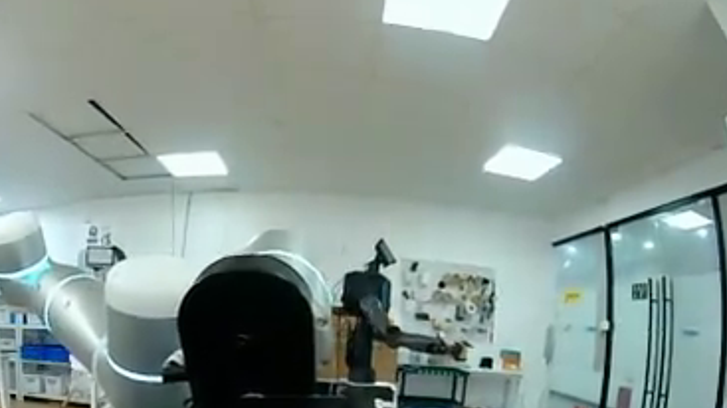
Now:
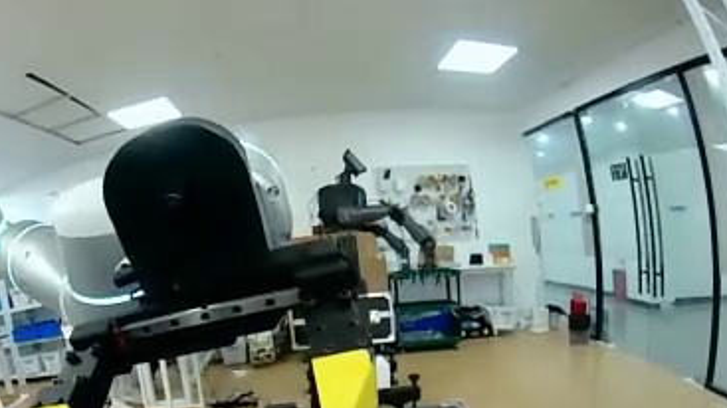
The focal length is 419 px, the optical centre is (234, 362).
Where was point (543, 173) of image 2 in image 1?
[566, 285]
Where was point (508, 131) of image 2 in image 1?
[538, 240]
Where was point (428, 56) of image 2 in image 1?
[475, 157]
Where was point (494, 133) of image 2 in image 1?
[525, 240]
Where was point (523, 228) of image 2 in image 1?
[538, 337]
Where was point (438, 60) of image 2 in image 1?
[484, 161]
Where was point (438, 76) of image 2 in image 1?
[481, 177]
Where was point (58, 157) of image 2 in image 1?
[102, 188]
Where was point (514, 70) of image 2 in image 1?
[555, 179]
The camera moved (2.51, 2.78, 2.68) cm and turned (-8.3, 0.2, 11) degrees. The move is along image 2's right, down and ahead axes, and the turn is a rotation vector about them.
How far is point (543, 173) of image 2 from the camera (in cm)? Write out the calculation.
In image 1: (566, 285)
Lens distortion: too large to triangulate
Estimated depth ~ 322.3 cm
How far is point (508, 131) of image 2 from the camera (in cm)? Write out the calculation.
In image 1: (538, 240)
Lens distortion: too large to triangulate
Estimated depth ~ 335.5 cm
